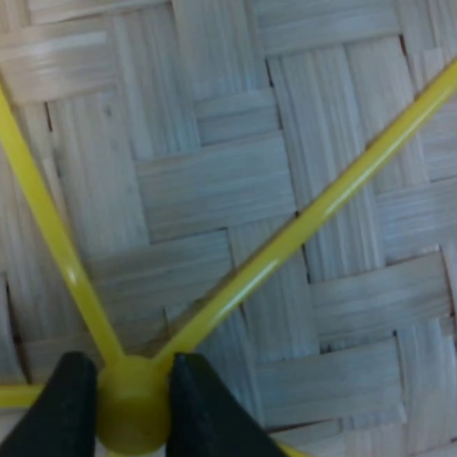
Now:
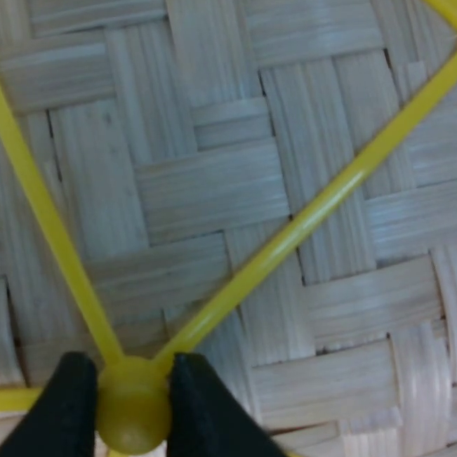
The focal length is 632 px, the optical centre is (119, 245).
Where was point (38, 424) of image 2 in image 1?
on the gripper
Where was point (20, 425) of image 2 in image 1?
on the gripper
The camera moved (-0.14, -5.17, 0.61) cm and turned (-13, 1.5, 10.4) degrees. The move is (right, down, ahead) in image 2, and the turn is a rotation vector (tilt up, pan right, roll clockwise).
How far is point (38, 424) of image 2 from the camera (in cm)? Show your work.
In image 1: it moves with the camera, so can't triangulate
Estimated depth ≈ 8.9 cm
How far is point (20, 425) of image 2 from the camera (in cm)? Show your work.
In image 1: it moves with the camera, so can't triangulate
Estimated depth ≈ 8.9 cm
